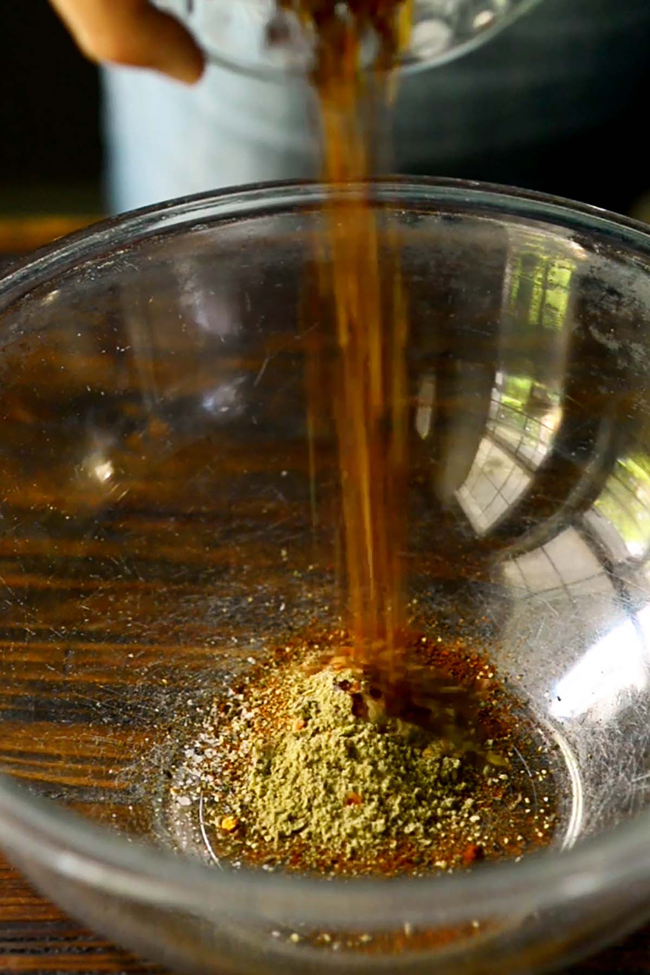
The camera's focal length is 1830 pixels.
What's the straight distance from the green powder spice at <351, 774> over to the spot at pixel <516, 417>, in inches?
~4.4 in

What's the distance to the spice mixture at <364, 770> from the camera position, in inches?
~16.7 in

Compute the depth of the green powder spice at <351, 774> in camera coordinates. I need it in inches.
~16.7 in

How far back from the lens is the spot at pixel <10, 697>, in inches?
~16.3 in

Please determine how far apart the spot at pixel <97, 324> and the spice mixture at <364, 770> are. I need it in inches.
~5.2 in

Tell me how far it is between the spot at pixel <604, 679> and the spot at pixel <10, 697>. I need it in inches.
~5.6 in

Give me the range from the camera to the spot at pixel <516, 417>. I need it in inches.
~18.9 in

